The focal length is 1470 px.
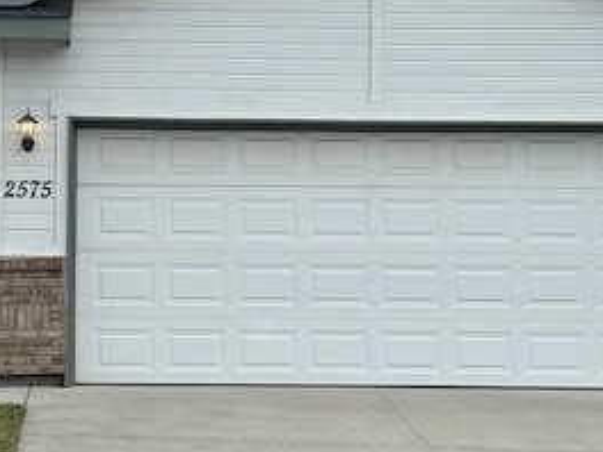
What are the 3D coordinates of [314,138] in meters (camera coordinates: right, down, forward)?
(0.10, -0.69, 11.63)

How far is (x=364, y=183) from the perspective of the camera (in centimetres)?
1168

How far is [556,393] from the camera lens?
11.7m

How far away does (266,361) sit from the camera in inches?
455

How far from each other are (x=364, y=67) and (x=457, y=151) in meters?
1.01

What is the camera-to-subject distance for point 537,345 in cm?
1181

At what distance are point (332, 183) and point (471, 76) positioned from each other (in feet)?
4.47

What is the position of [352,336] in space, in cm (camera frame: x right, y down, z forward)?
(39, 86, 1166)

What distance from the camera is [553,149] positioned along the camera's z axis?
11.8 meters

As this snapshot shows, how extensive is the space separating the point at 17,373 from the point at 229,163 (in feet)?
7.59

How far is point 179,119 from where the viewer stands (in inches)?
448

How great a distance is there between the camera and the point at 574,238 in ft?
38.8

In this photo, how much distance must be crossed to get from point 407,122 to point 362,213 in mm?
799

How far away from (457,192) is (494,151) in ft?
1.44

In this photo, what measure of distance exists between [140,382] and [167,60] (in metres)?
2.52

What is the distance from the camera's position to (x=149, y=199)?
11.5 metres

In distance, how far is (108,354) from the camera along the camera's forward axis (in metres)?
11.4

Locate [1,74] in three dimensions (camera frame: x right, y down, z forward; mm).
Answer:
(-2318, -1174, 11193)
